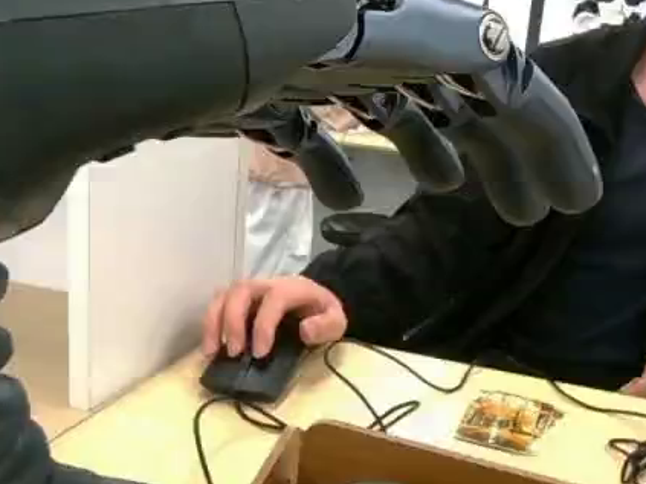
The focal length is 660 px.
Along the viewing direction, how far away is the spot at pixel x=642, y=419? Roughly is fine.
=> 0.49 metres from the camera.
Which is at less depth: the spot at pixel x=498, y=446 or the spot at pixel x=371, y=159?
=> It looks like the spot at pixel x=498, y=446 is nearer.
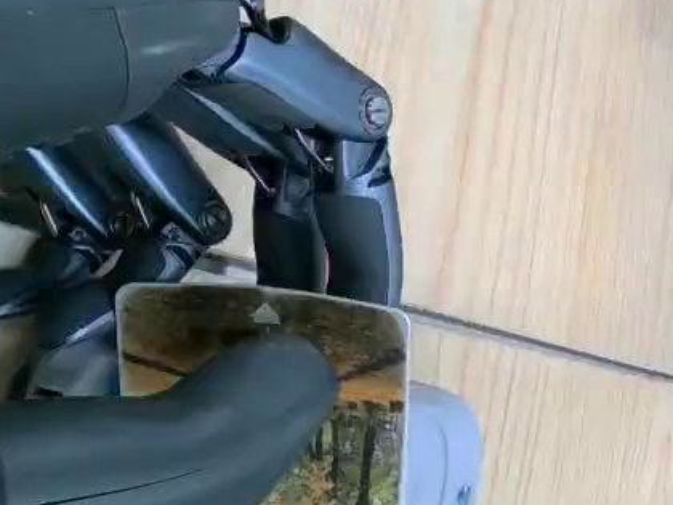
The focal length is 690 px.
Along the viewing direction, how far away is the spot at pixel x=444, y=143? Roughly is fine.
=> 0.23 metres from the camera.
